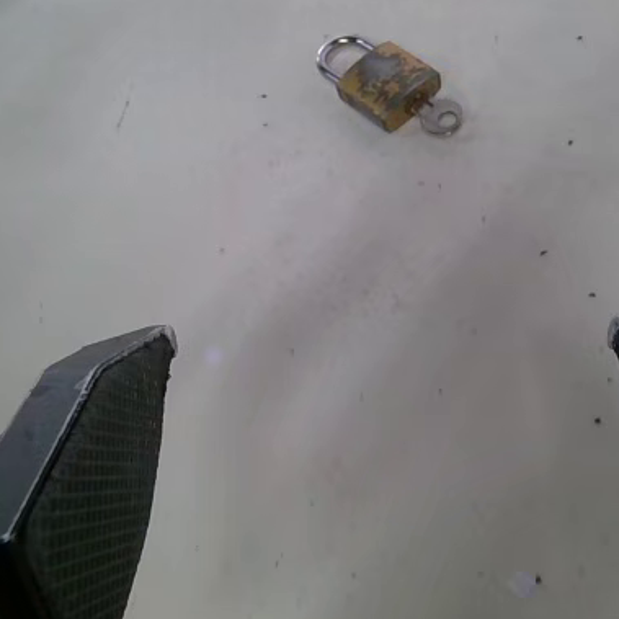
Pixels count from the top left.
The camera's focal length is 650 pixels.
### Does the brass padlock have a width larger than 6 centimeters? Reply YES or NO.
NO

